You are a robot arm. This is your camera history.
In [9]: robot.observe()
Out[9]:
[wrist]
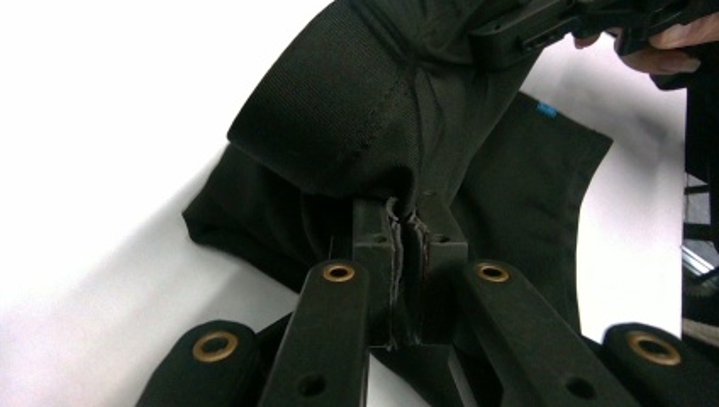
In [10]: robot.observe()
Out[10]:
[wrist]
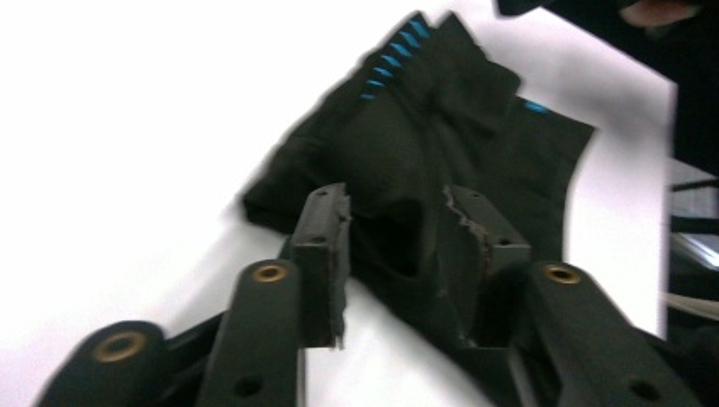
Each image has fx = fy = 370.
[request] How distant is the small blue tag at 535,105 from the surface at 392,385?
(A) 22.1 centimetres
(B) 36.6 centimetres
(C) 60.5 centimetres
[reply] (A) 22.1 centimetres
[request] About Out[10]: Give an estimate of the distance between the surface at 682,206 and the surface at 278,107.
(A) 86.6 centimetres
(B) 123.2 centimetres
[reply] (B) 123.2 centimetres
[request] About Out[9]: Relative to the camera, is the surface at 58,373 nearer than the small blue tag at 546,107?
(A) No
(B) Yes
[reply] (B) Yes
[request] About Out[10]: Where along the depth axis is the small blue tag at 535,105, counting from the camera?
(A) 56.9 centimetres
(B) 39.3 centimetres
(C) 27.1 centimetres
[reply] (C) 27.1 centimetres
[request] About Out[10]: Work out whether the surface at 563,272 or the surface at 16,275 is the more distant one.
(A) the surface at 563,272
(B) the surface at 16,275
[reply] (B) the surface at 16,275
